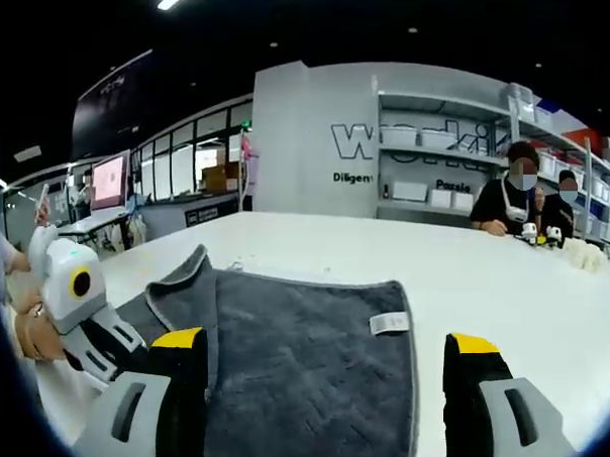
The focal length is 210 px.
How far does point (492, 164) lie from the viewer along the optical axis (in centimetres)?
179.9

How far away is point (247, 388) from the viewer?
16.5 cm

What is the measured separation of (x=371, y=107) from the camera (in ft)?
7.49

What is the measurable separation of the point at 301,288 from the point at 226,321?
0.464 feet

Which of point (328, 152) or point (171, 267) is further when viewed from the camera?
point (328, 152)

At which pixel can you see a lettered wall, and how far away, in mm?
(351, 153), 2511 mm

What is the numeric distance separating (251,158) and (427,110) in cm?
230.0

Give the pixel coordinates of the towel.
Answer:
(309, 358)

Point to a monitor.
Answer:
(109, 181)

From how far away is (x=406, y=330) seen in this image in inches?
8.93

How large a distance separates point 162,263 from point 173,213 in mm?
2011

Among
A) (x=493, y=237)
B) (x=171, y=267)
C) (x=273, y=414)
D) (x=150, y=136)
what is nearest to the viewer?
(x=273, y=414)

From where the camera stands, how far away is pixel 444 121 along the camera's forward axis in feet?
6.45

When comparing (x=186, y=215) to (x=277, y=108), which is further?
(x=277, y=108)

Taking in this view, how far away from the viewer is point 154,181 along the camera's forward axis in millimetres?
4840

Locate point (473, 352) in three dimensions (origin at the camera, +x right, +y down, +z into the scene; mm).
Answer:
(76, 56, 62)

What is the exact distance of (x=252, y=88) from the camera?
309.9 cm

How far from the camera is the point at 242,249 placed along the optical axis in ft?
1.93

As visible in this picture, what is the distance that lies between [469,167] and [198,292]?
9.365 ft

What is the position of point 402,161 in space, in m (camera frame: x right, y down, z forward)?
(1.150, -0.814, 2.289)
